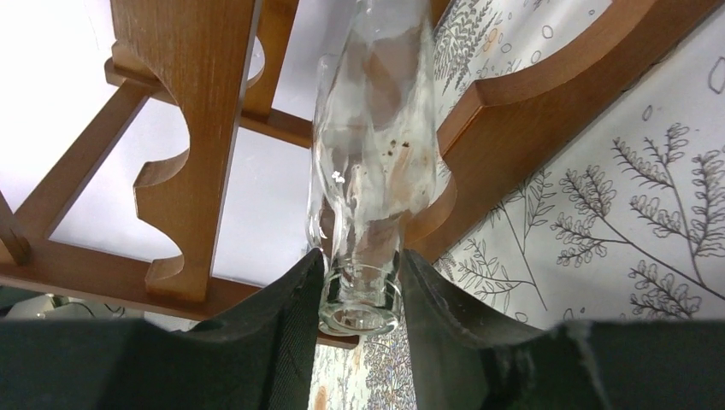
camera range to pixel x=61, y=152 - 52 centimetres
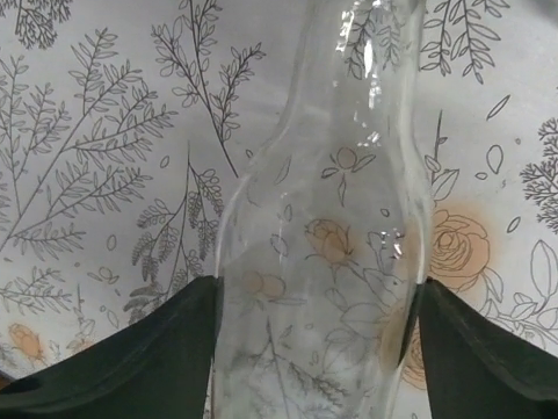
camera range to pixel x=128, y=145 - 19 centimetres
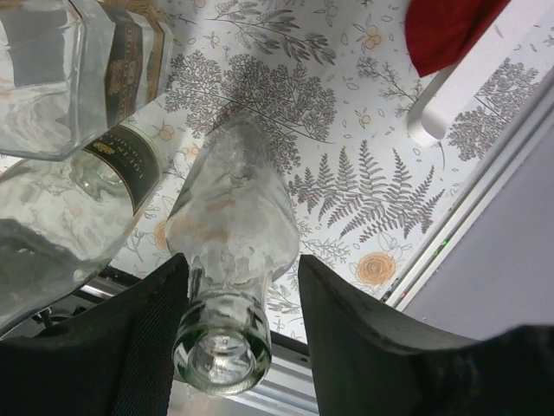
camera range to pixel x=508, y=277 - 38 centimetres
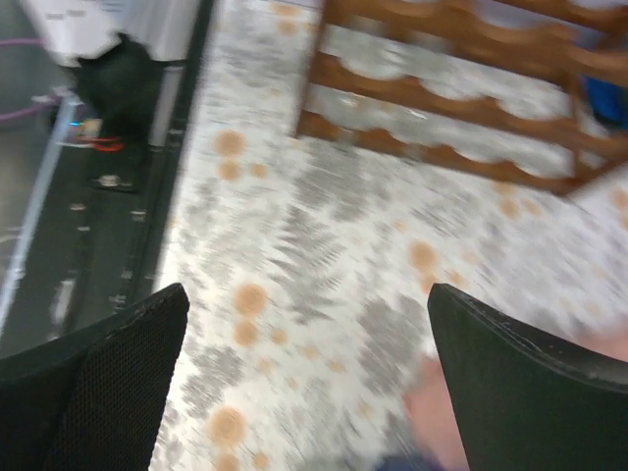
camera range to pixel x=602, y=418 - 6 centimetres
